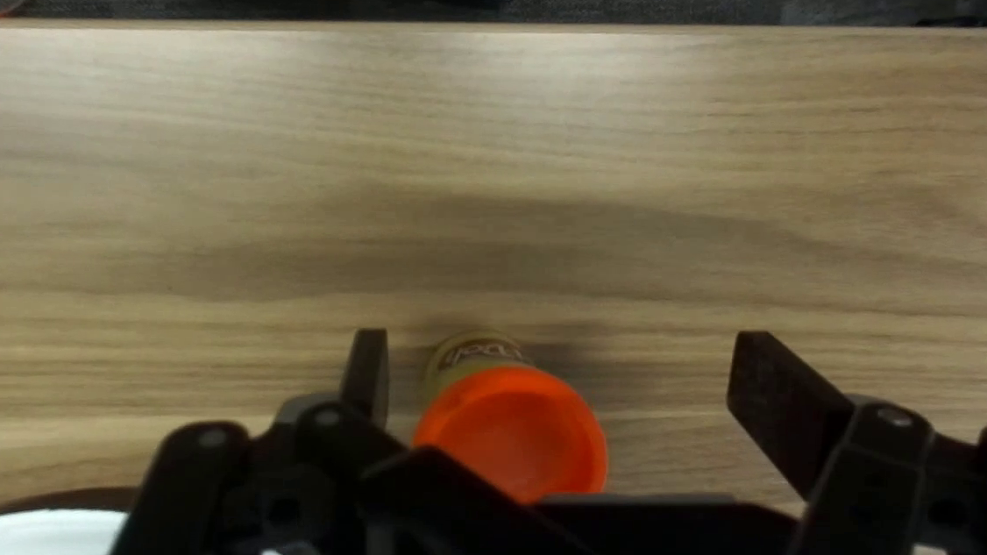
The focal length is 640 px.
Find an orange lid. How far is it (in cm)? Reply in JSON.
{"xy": [509, 419], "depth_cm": 16.4}
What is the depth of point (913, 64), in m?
0.208
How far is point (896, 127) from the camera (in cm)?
21.2
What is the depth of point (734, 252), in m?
0.217
